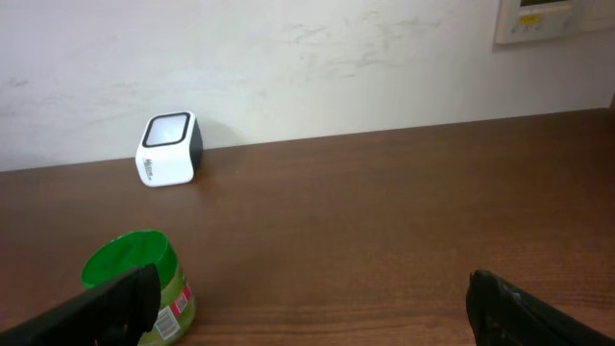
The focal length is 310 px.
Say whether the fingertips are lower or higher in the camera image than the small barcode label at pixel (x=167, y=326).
higher
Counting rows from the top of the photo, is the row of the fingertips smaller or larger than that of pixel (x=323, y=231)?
larger
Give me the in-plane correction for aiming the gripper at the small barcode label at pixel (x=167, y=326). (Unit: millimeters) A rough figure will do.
left by 113 / down by 150
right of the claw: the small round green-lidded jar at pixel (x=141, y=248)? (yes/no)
no
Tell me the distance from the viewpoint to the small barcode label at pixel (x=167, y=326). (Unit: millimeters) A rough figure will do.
254
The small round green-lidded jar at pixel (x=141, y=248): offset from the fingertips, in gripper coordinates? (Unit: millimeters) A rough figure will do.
left by 136 / down by 94 / forward by 135
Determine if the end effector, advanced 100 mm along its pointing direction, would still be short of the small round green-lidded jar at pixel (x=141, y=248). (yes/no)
yes
